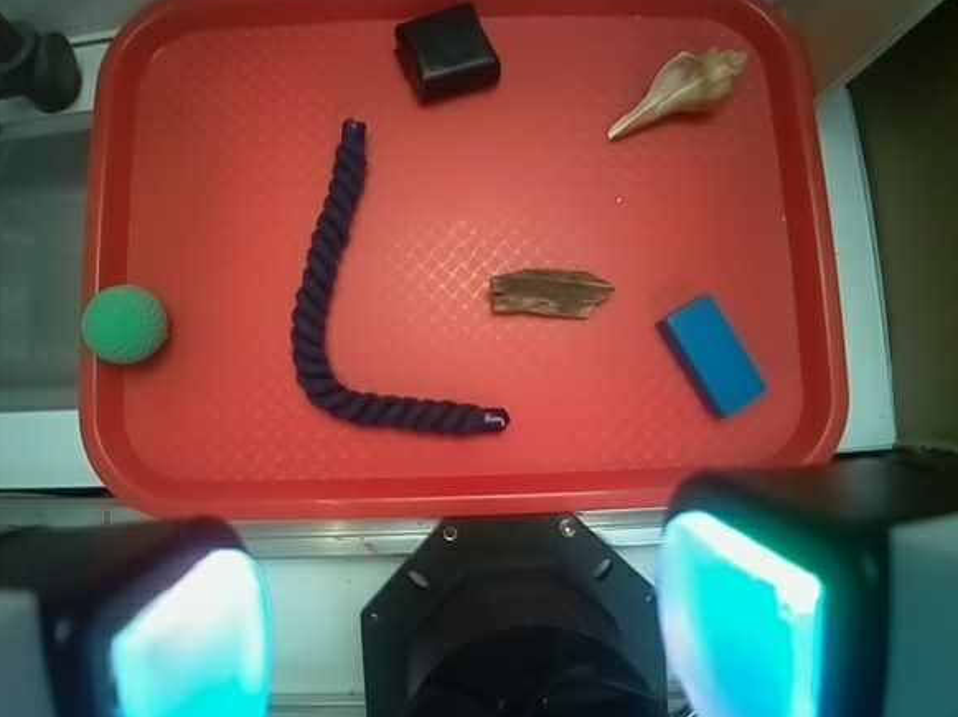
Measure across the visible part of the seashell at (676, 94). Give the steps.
Real span ≈ 2.8 cm
Edges: (666, 63), (682, 112)
Apparent span = √((682 - 666)² + (112 - 63)²) = 52 px
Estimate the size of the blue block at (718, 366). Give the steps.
Real span ≈ 6.0 cm
Edges: (681, 307), (744, 407)
Apparent span = √((744 - 681)² + (407 - 307)²) = 118 px
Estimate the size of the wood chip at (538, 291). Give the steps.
Real span ≈ 6.1 cm
Edges: (489, 289), (610, 296)
Apparent span = √((610 - 489)² + (296 - 289)²) = 121 px
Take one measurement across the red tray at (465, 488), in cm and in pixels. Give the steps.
Real span ≈ 38.7 cm
Edges: (85, 259), (828, 230)
Apparent span = √((828 - 85)² + (259 - 230)²) = 744 px
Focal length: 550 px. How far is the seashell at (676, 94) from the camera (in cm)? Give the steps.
Distance from the camera = focal length · real span / apparent span = 550 · 2.8 / 52 = 29.6 cm
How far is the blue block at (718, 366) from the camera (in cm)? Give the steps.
Distance from the camera = focal length · real span / apparent span = 550 · 6.0 / 118 = 28.0 cm
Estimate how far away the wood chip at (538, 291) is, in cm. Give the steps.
Distance from the camera = focal length · real span / apparent span = 550 · 6.1 / 121 = 27.7 cm
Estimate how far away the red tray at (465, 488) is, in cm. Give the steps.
Distance from the camera = focal length · real span / apparent span = 550 · 38.7 / 744 = 28.6 cm
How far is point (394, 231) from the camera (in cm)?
28.3
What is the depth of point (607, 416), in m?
0.28
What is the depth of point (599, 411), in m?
0.28
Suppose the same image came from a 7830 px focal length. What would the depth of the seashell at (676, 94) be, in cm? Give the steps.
Distance from the camera = focal length · real span / apparent span = 7830 · 2.8 / 52 = 421.6 cm
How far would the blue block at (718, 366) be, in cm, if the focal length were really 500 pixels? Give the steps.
Distance from the camera = focal length · real span / apparent span = 500 · 6.0 / 118 = 25.4 cm
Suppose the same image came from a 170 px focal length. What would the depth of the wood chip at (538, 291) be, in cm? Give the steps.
Distance from the camera = focal length · real span / apparent span = 170 · 6.1 / 121 = 8.6 cm
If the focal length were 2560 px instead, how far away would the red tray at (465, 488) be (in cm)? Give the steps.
Distance from the camera = focal length · real span / apparent span = 2560 · 38.7 / 744 = 133.2 cm
